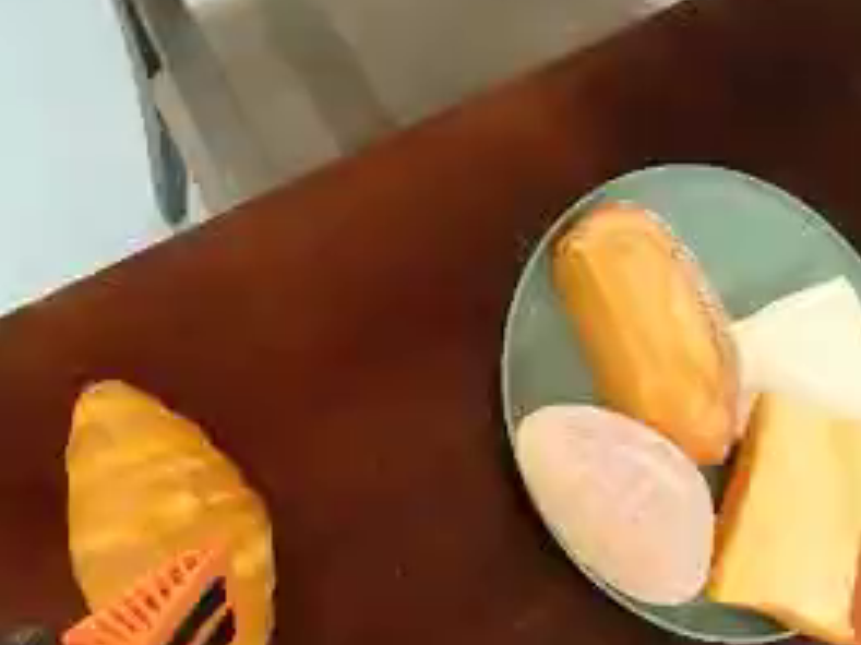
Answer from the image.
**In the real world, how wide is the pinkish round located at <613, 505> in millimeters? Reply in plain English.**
Close to 68mm.

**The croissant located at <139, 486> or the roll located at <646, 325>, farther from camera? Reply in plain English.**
That would be the roll.

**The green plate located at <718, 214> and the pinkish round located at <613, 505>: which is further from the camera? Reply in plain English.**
I think the green plate.

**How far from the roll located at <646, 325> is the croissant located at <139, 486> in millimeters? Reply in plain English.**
Estimated: 222mm.

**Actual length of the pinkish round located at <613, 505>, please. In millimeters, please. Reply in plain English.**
Somewhere around 110mm.

